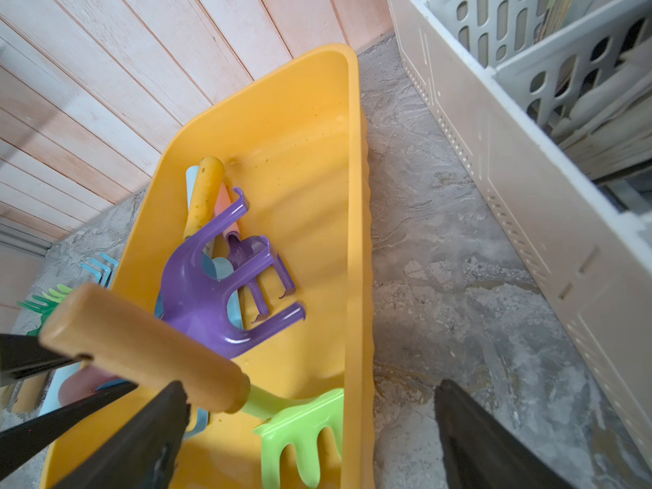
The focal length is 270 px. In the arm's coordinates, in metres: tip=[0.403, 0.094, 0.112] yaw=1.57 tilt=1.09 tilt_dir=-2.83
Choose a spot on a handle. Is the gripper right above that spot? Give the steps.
Handle: at (134, 352)
Spot straight below the gripper: (347, 400)
Error right in the image ≈ -0.063 m
Error up in the image ≈ 0.014 m
Image right, in the arm's axes = (cos(yaw), sin(yaw)) = (cos(1.57), sin(1.57)) = (0.001, 1.000)
Image up, in the arm's axes = (-sin(yaw), cos(yaw)) = (-1.000, 0.001)
Move = error right × image right + error up × image up = -0.063 × (0.001, 1.000) + 0.014 × (-1.000, 0.001) = (-0.014, -0.063) m
Goal = tip + move = (0.403, 0.094) + (-0.014, -0.063) = (0.389, 0.031) m
Distance to move = √((-0.014)² + (-0.063)²) = 0.065 m
Lined up (within 0.02 m)? 0.065 ≥ 0.02, so no
